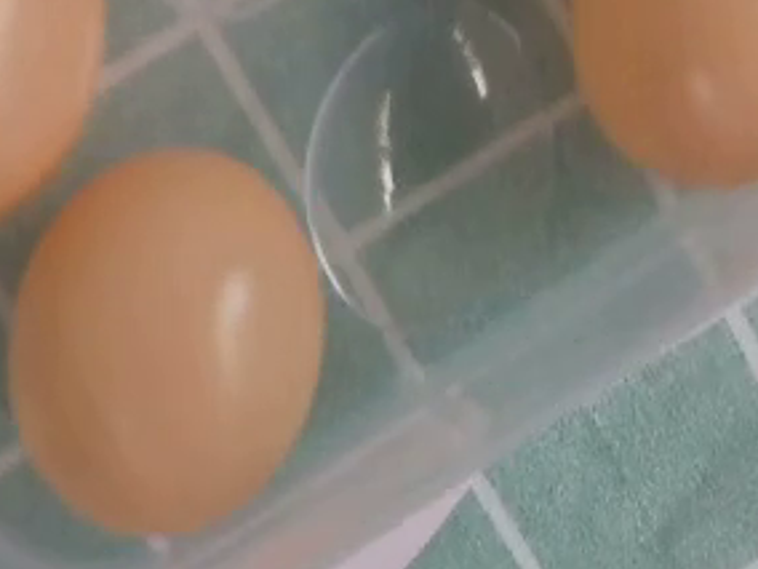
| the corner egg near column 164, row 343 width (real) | 4.1 cm |
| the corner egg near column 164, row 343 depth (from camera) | 20.4 cm |
